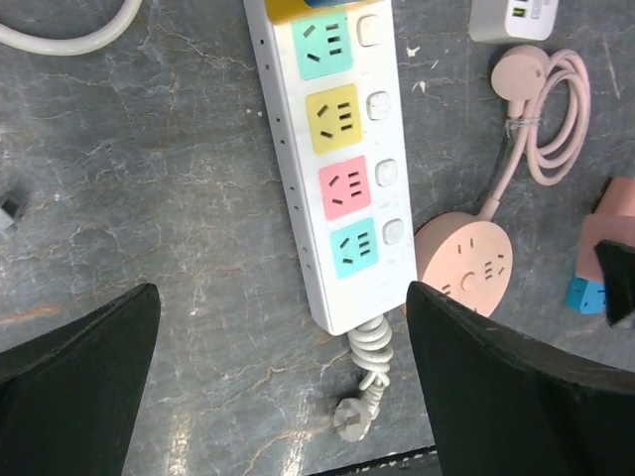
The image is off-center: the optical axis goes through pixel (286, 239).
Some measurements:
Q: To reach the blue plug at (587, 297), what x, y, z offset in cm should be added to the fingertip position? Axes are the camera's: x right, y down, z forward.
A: (32.4, 4.3, 30.6)
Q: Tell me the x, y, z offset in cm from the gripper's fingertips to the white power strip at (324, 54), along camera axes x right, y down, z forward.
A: (2.3, -11.9, 8.3)
